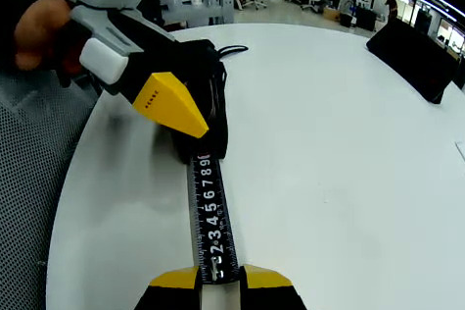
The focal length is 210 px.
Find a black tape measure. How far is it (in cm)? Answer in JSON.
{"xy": [211, 234], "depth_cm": 12.3}
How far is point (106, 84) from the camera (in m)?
0.12
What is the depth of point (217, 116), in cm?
14.8
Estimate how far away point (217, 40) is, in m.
0.35
